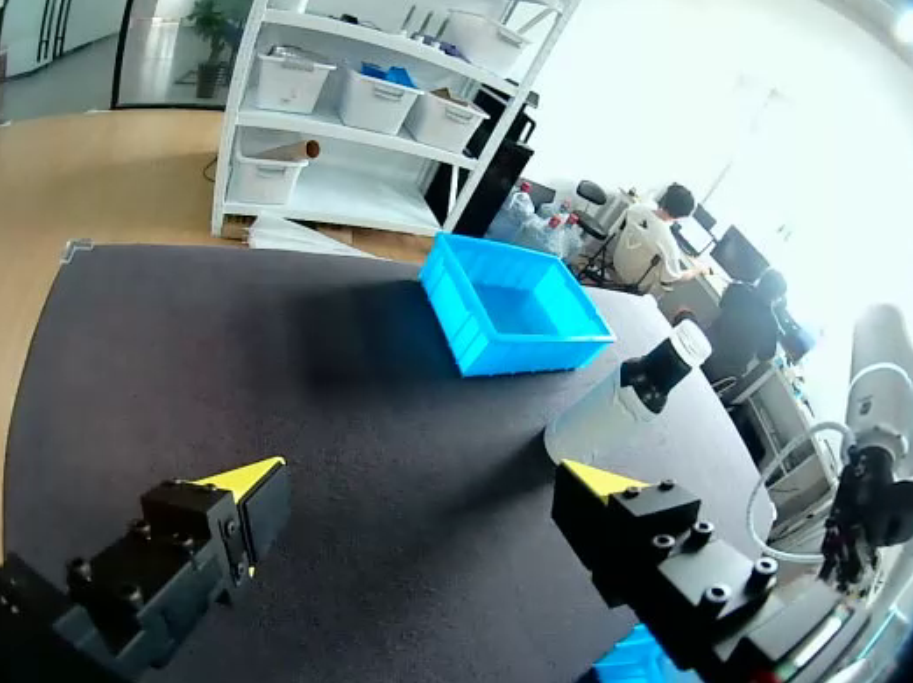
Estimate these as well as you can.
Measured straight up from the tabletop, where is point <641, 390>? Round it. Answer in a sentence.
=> It's 13 cm up.
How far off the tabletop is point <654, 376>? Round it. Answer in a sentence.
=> It's 14 cm up.
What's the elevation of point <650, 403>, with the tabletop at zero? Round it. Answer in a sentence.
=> It's 13 cm up.
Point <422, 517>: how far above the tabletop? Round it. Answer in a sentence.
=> Its height is 0 cm.
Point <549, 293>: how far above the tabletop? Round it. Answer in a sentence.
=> Its height is 3 cm.
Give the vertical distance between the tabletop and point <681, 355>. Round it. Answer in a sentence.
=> Its height is 18 cm.
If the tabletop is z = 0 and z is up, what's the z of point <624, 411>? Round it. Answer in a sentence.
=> It's 10 cm up.
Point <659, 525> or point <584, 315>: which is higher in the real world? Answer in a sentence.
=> It's point <659, 525>.
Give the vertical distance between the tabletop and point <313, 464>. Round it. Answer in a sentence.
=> Its height is 0 cm.
